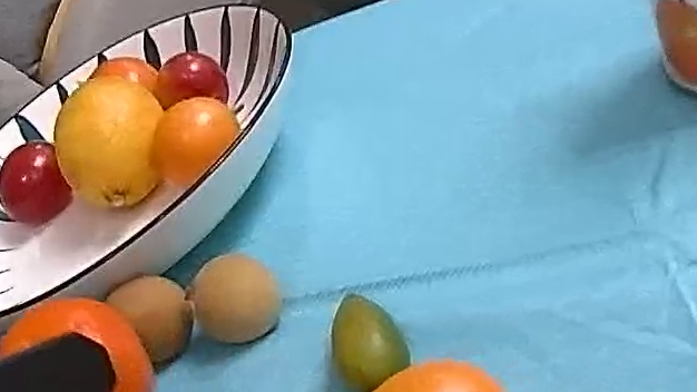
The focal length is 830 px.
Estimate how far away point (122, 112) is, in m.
0.283
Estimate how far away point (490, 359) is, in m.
0.197
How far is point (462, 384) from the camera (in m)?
0.148
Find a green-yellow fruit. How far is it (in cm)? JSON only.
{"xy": [367, 342], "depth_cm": 19.4}
